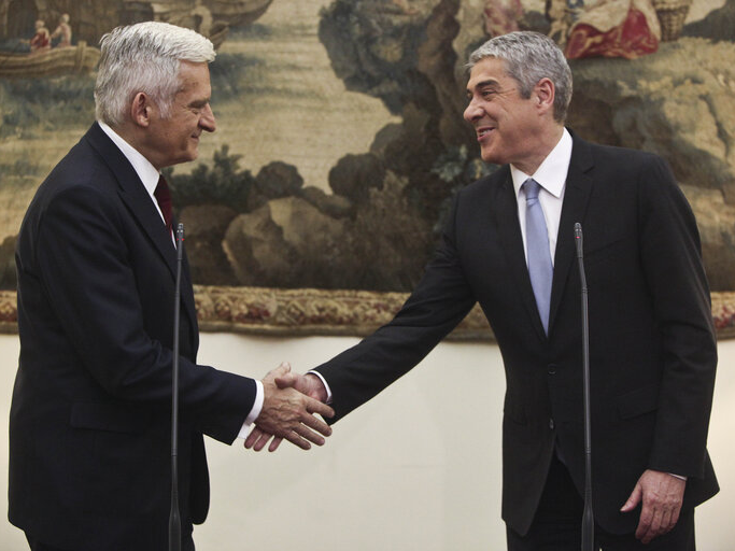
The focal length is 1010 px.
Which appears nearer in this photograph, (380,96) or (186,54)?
(186,54)

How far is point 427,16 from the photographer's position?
4.62 m

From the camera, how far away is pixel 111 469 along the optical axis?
8.39 feet

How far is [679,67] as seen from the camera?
463 cm

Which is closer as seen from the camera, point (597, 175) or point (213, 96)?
point (597, 175)

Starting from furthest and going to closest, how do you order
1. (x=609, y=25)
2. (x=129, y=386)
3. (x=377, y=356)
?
(x=609, y=25), (x=377, y=356), (x=129, y=386)

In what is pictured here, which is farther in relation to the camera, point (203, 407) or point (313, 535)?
point (313, 535)

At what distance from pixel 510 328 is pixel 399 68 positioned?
2.03 meters

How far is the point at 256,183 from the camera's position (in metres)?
4.69

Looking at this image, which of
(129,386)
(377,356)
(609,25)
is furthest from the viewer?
(609,25)

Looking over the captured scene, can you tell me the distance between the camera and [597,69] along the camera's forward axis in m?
4.63

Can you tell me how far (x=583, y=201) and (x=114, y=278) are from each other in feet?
4.34

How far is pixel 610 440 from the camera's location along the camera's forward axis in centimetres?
282

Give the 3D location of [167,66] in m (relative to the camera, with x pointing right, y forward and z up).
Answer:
(-0.55, 2.78, 0.58)

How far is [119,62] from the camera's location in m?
2.76

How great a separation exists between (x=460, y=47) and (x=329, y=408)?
6.95ft

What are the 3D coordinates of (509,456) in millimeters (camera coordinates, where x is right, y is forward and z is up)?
(420, 2996, -537)

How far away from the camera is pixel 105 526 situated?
101 inches

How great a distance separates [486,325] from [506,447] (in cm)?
172

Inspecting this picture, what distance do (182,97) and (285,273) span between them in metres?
1.93

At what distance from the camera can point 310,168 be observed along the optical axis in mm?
4689

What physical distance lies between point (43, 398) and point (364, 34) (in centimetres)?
265

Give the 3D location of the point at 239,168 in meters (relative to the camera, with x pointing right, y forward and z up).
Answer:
(-0.60, 4.69, 0.50)
